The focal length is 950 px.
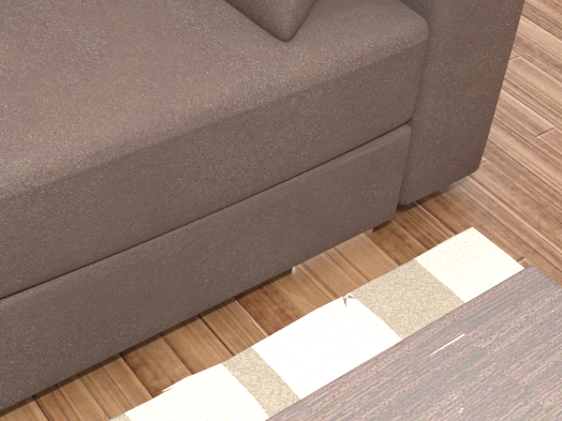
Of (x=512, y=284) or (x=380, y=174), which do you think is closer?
(x=512, y=284)

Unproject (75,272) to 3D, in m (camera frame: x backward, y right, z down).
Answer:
(-1.53, -0.32, 0.10)

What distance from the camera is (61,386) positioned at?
5.68 feet

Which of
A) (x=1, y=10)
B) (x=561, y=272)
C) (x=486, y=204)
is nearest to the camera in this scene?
(x=1, y=10)

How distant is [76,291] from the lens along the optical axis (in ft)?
5.10

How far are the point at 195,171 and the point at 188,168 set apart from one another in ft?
0.06

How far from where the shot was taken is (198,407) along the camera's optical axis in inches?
67.3

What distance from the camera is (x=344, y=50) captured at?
162 centimetres

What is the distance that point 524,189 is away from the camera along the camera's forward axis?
2.23 m

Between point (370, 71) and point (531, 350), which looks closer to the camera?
point (531, 350)

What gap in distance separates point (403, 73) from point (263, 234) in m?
0.39

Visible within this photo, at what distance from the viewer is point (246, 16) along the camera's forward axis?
1.64 meters

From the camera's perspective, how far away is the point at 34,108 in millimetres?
1413

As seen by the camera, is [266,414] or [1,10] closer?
[1,10]

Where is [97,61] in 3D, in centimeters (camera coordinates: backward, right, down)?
(-150, -28, -23)

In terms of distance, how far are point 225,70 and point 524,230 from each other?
91 cm

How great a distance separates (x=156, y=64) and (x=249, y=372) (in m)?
0.61

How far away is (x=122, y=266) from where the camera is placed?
1.59m

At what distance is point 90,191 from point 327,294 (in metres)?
0.67

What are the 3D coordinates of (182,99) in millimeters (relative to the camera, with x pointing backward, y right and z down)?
(-1472, -150, -171)

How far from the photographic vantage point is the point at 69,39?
1529 millimetres

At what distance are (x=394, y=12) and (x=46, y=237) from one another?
739 millimetres

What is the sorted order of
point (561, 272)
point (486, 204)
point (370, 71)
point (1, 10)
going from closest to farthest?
point (1, 10) → point (370, 71) → point (561, 272) → point (486, 204)
